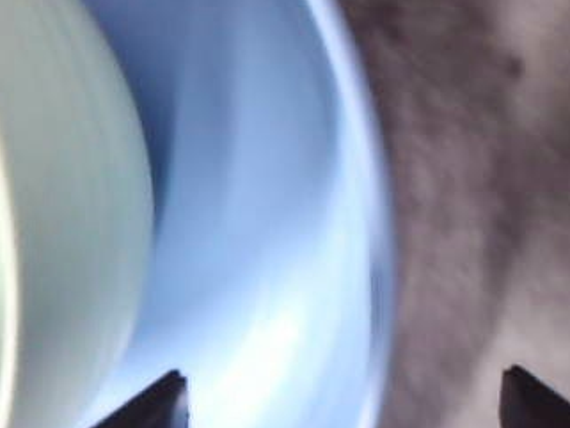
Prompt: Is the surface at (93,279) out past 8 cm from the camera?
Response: yes

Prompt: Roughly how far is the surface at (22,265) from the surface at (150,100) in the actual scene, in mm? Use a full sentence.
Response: The 3D distance between the surface at (22,265) and the surface at (150,100) comes to 70 mm.

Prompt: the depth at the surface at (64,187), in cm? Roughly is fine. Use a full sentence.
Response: The distance from the camera to the surface at (64,187) is 13 cm.

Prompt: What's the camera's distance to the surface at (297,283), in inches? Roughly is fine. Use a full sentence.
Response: The estimated depth of the surface at (297,283) from the camera is 6 in.

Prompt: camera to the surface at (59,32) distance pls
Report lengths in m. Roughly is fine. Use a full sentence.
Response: Measured from the camera, the surface at (59,32) is 0.14 m away.

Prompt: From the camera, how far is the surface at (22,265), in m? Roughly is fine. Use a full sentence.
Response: The range from the camera to the surface at (22,265) is 0.12 m.

